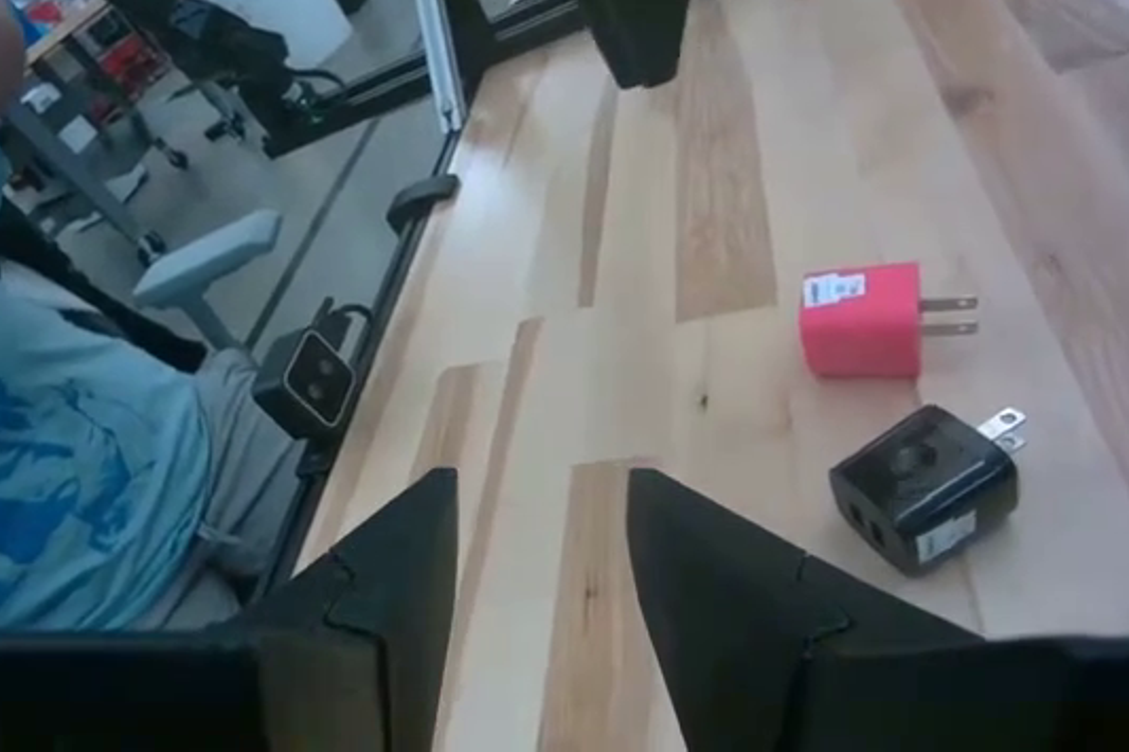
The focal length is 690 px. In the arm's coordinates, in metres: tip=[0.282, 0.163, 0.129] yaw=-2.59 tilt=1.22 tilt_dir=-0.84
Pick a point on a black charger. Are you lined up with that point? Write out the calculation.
Black charger: pixel (926, 486)
Spot straight below the gripper: below the image
Offset right in the image ≈ 0.077 m
Offset up in the image ≈ 0.054 m
Image right, in the arm's axes = (cos(yaw), sin(yaw)) = (cos(-2.59), sin(-2.59)) = (-0.852, -0.524)
Image up, in the arm's axes = (-sin(yaw), cos(yaw)) = (0.524, -0.852)
Move = offset right × image right + offset up × image up = 0.077 × (-0.852, -0.524) + 0.054 × (0.524, -0.852) = (-0.037, -0.086) m
Target = tip + move = (0.282, 0.163) + (-0.037, -0.086) = (0.245, 0.077) m
Distance to move = √((-0.037)² + (-0.086)²) = 0.094 m
Lined up (within 0.02 m)? 0.094 ≥ 0.02, so no
